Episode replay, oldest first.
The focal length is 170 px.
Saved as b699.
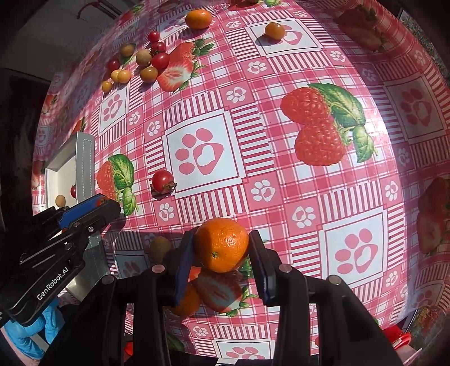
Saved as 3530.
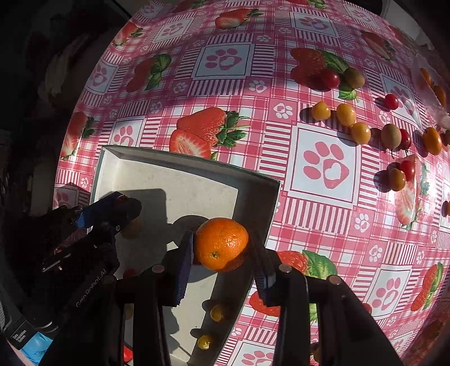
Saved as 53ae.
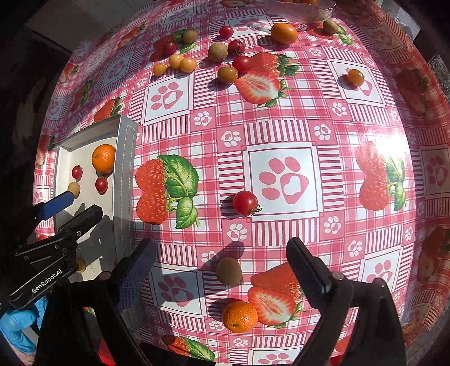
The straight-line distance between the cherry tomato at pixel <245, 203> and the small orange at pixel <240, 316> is 4.4 in.
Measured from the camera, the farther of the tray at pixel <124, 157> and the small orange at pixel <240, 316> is the tray.
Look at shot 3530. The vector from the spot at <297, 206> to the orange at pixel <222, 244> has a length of 3.3 in.
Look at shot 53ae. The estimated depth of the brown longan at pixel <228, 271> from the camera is 5.8 in.
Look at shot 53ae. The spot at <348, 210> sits 5.6 in from the camera.
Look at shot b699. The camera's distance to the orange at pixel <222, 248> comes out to 4.1 in.
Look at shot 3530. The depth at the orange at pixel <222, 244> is 4.0 in.
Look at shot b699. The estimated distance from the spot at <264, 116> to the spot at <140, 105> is 6.1 in.
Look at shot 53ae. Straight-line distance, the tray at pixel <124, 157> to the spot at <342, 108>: 10.3 in.
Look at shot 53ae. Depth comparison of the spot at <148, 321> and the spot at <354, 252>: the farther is the spot at <148, 321>.
